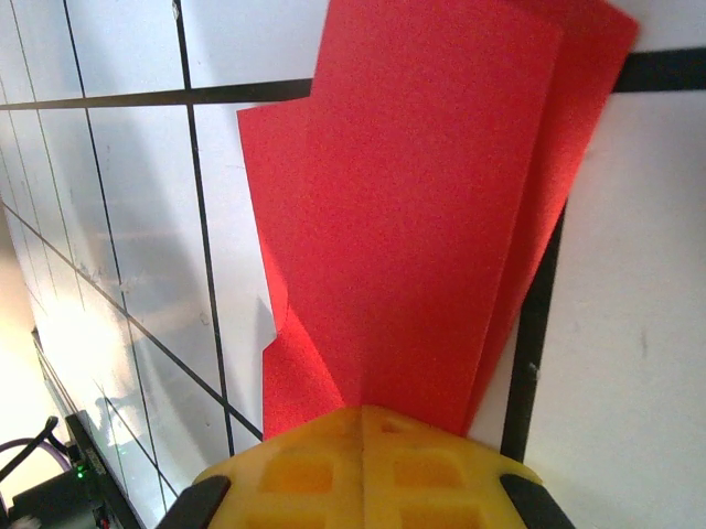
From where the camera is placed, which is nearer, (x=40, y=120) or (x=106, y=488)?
(x=40, y=120)

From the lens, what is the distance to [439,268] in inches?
2.62

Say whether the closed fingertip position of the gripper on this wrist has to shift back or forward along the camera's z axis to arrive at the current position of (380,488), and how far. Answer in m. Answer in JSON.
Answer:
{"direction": "back", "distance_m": 0.033}

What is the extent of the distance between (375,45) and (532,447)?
0.07 metres

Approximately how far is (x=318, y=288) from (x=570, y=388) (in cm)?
4.8

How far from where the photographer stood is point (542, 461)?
6.5 centimetres

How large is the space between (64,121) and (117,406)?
0.610ft

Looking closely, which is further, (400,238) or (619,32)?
(400,238)

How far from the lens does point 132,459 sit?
30.1cm

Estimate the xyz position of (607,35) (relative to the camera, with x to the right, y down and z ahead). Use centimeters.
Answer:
(2.7, -2.5, 4.6)

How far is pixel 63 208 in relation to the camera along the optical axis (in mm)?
267

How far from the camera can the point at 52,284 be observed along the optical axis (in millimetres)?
374

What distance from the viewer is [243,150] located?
103 millimetres

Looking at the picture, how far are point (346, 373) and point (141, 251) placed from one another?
0.413 feet

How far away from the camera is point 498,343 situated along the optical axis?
0.213ft

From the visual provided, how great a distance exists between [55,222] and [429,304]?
1.025 ft

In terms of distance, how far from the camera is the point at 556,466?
0.210 feet

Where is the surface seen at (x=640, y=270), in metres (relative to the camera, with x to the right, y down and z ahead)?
(0.033, 0.000, 0.050)

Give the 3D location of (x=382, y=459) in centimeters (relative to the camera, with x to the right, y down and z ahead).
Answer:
(0.5, 3.0, 6.8)

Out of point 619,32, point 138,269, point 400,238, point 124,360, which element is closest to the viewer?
point 619,32

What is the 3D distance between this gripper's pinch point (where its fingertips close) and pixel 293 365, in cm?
2.2

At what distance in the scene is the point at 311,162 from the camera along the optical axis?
0.08 metres

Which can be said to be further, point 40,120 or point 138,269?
point 40,120

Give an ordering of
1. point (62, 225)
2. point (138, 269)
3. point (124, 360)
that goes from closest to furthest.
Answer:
point (138, 269), point (124, 360), point (62, 225)

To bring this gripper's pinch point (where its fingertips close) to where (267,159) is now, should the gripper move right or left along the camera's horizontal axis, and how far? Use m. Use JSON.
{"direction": "left", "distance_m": 0.021}

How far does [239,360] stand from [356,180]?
0.271 ft

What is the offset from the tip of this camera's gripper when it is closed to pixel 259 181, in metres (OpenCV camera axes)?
(-0.024, -0.055, 0.008)
